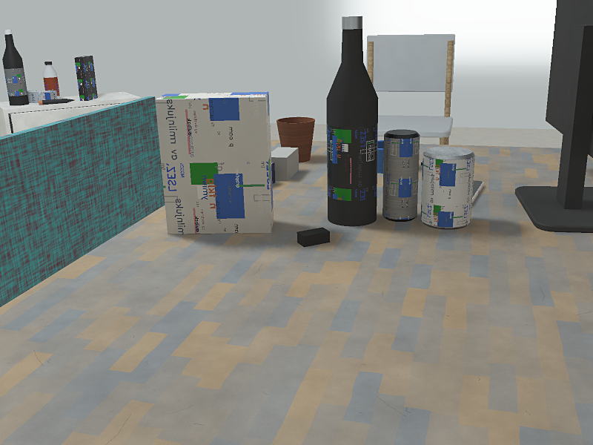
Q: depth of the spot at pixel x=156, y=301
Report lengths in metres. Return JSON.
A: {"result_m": 0.739}
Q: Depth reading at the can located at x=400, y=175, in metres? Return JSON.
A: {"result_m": 0.962}
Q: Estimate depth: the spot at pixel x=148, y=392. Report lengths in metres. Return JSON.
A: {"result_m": 0.562}
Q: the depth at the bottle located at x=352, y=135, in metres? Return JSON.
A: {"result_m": 0.931}
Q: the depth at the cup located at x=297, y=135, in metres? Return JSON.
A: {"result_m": 1.360}
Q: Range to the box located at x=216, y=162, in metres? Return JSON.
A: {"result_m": 0.924}
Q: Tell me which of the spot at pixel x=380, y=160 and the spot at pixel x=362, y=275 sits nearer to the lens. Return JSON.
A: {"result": "spot at pixel x=362, y=275"}
